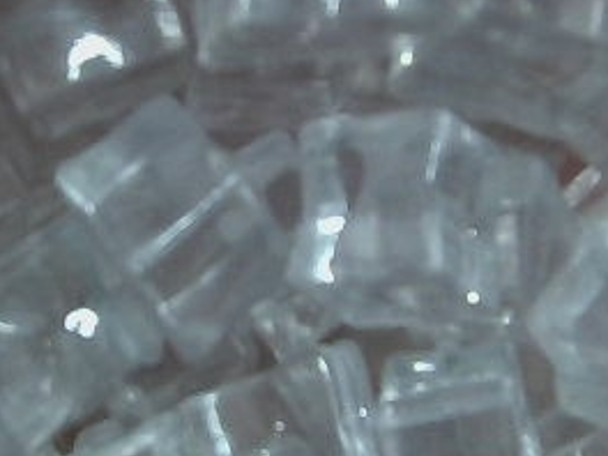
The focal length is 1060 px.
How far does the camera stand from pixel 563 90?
0.130m

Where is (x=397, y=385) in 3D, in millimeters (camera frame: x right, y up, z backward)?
(13, -22, -152)

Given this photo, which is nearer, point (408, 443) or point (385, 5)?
point (385, 5)

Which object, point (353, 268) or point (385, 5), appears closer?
point (385, 5)

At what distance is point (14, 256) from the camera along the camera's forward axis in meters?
0.135

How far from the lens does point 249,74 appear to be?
0.127 m

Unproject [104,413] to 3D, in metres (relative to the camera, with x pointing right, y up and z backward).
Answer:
(-0.027, -0.025, -0.146)

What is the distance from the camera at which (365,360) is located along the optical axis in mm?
151

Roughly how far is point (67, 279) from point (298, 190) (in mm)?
32

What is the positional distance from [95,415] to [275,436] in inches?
0.99

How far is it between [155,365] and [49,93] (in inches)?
1.62

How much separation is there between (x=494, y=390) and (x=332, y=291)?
2.7cm

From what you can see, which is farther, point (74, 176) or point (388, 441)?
point (388, 441)

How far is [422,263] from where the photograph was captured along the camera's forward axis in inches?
5.68

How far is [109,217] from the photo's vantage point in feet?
0.444

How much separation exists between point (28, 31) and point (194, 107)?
23mm

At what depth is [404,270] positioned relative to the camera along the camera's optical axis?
14.4 centimetres

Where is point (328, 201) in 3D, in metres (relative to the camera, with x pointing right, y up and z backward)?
(0.003, 0.003, -0.140)

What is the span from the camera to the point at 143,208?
0.136 m

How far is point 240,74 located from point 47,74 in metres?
0.023

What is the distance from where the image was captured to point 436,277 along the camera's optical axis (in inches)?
5.71
